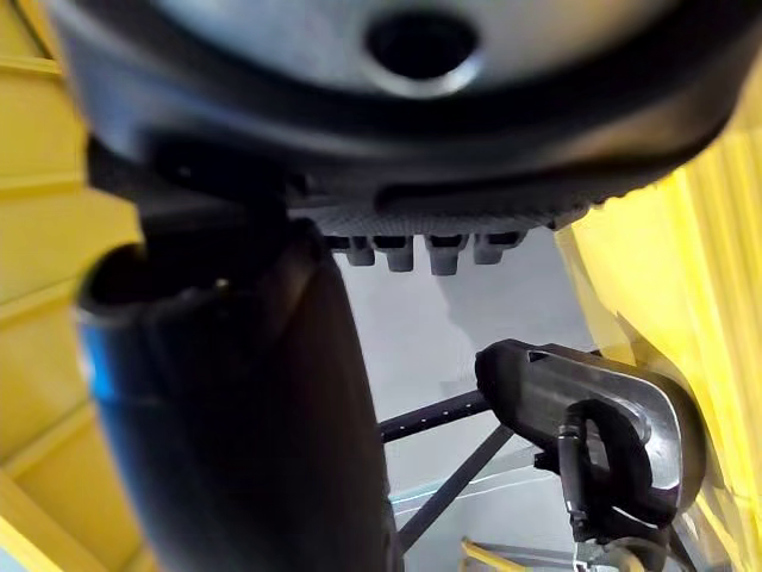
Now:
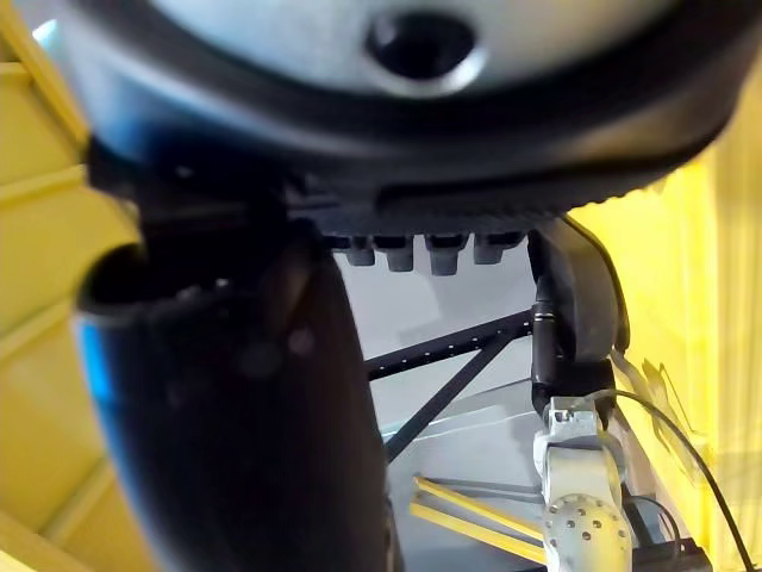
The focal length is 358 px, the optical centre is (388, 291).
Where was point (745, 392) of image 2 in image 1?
out of view
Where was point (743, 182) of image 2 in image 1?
[731, 260]
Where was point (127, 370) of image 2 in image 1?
on the gripper
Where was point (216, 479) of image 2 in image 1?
on the gripper
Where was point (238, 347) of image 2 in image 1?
on the gripper
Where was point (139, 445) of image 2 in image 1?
on the gripper
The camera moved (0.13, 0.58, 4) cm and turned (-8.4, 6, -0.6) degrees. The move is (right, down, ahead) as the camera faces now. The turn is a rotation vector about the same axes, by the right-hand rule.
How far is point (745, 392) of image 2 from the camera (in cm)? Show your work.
Match in image 1: out of view, so can't triangulate
Estimated depth ~ 22.0 cm
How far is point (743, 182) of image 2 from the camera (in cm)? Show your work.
Match in image 1: (731, 260)
Lens distortion: small
Without the rotation = (731, 260) rotated by (8.4, -6, 0.6) degrees = (672, 214)
Shift in x = 672 - 743 = -71 px
Pixels from centre = 672 - 388 = 284 px
Depth = (focal length * move right - pixels from centre * move ahead) / shift = (358 * 0.13 - 284 * 4) / (-71) = (46.54 - 1136) / (-71) = -1089.46 / (-71) = 15.3 cm
